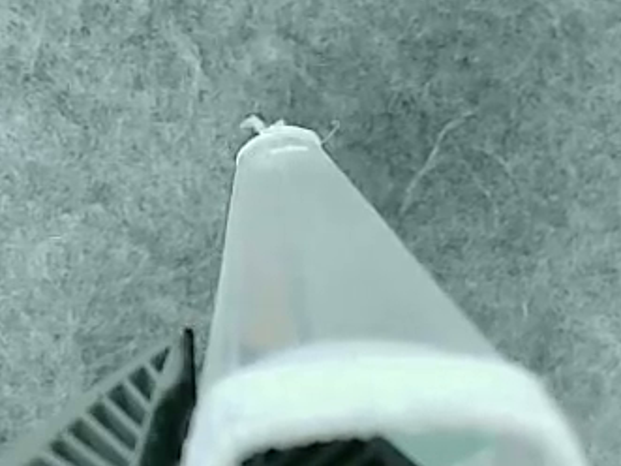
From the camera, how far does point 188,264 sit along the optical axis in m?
0.258

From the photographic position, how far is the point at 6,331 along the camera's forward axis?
0.249m

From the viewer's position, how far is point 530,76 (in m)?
0.280

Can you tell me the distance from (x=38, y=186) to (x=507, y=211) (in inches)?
5.84

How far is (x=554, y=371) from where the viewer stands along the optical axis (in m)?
0.287

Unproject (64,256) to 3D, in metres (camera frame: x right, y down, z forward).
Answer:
(-0.073, 0.007, 0.251)

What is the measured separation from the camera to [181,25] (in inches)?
9.98

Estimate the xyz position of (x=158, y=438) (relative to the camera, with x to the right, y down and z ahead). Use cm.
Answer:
(-1.9, 2.6, 10.7)

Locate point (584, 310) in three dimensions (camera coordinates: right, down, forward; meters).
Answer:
(0.092, 0.026, 0.289)

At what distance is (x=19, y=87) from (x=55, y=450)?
170mm

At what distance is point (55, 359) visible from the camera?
0.252 metres

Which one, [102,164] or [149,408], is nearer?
[149,408]

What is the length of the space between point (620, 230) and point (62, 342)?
18.6cm

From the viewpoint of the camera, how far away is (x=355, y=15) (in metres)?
0.265

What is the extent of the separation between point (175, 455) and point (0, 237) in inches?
6.15

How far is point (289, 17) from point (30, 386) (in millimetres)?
136

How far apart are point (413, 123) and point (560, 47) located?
55mm

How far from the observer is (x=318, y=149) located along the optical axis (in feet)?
0.863

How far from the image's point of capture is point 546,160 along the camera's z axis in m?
0.283

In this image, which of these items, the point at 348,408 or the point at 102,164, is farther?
the point at 102,164

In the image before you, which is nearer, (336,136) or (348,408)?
(348,408)
